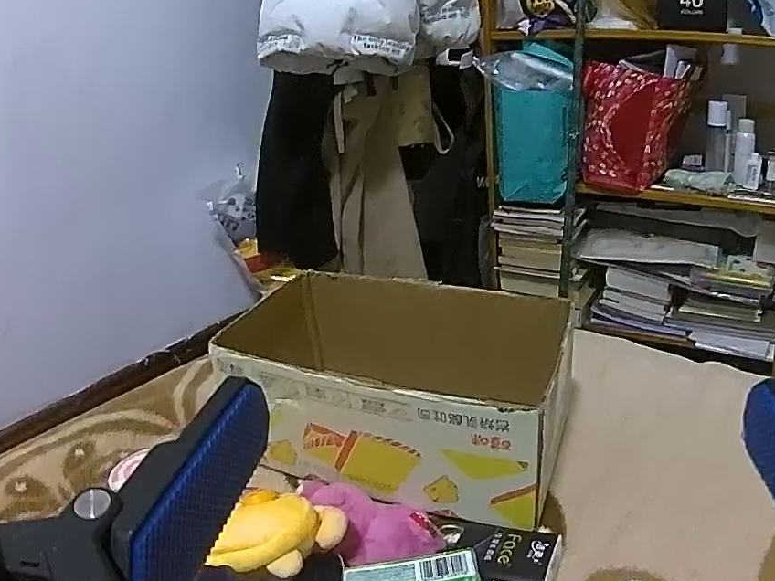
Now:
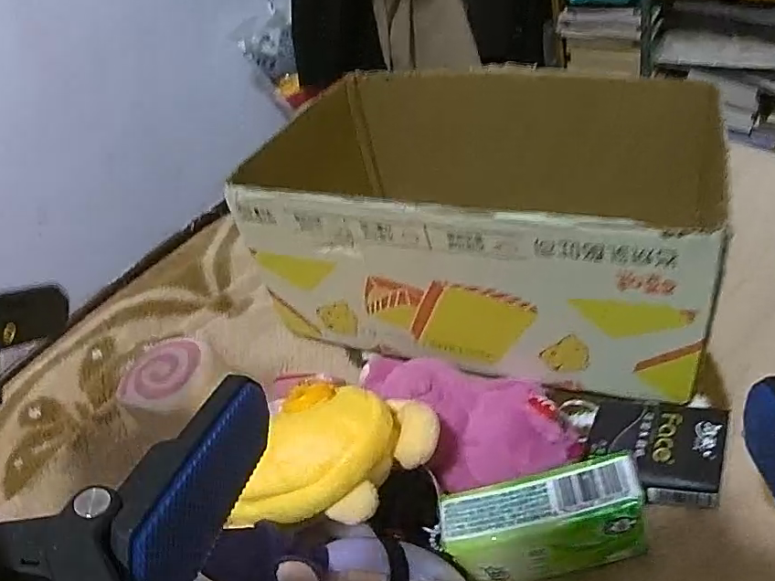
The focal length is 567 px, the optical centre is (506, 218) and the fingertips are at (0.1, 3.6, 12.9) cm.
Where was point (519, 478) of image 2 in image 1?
[398, 560]
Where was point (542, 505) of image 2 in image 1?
[410, 576]
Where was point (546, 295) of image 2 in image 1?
[426, 446]
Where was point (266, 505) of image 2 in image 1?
[227, 556]
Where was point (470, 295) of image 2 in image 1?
[376, 442]
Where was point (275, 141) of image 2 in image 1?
[247, 316]
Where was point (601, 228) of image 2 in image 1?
[459, 404]
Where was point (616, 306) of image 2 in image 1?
[473, 457]
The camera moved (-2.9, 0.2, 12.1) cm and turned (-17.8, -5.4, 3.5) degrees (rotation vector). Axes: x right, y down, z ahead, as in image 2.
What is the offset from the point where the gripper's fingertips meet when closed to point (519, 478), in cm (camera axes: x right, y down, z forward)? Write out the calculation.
Match in image 1: (398, 560)
Lens distortion: too large to triangulate
Depth by eye ≈ 19.8 cm
Right of the camera ≈ 0.5 cm
Down from the camera ≈ 9.8 cm
From the fingertips = (right, down, depth) - fingertips = (0.5, 9.8, 19.8) - (0.1, 3.6, 12.9) = (0.4, 6.2, 6.9) cm
Is that point where the fingertips would close? no
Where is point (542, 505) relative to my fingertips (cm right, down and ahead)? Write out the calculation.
Match in image 1: (410, 576)
Lens distortion: too large to triangulate
Depth by eye ≈ 18.6 cm
Right of the camera ≈ 1.3 cm
Down from the camera ≈ 10.4 cm
From the fingertips = (right, down, depth) - fingertips = (1.3, 10.4, 18.6) - (0.1, 3.6, 12.9) = (1.2, 6.8, 5.7) cm
Is that point where the fingertips would close? no
